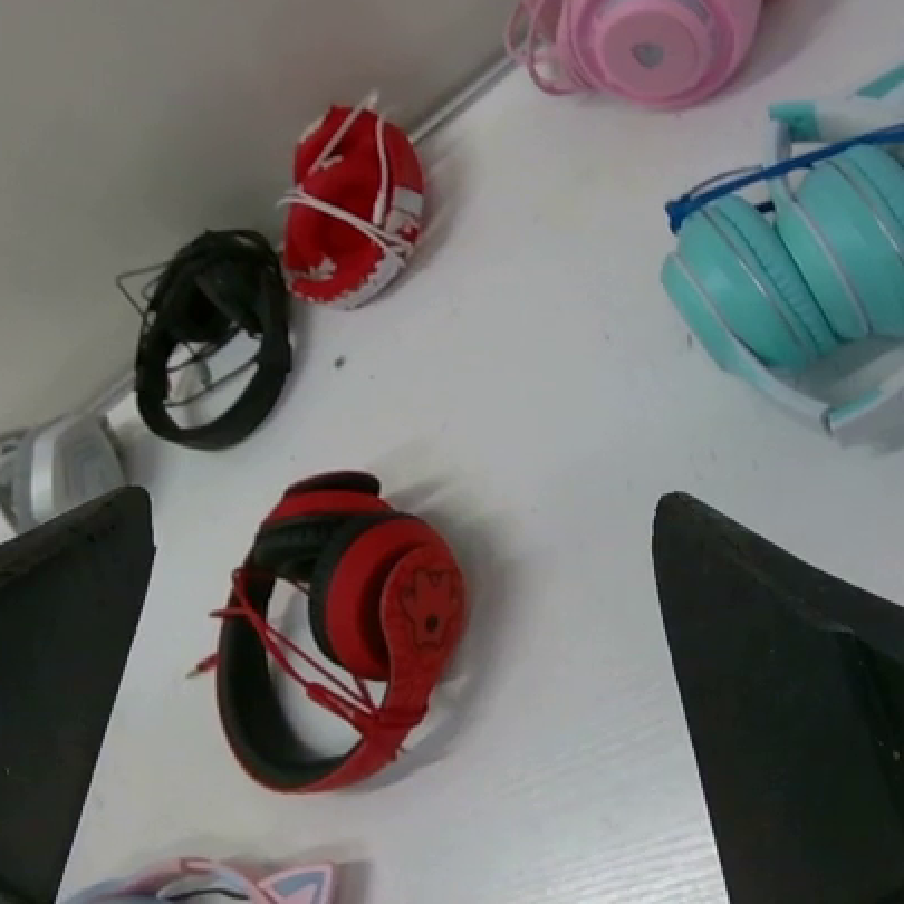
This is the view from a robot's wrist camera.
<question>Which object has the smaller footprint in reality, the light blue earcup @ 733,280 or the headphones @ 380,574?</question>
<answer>The light blue earcup.</answer>
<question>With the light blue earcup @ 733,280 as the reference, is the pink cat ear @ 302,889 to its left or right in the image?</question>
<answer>Left.</answer>
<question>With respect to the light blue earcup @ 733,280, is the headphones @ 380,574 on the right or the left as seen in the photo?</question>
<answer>Left.</answer>
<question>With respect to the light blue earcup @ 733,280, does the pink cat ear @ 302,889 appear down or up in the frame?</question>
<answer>Down.</answer>
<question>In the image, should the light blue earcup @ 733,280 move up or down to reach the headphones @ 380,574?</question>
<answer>Down.</answer>
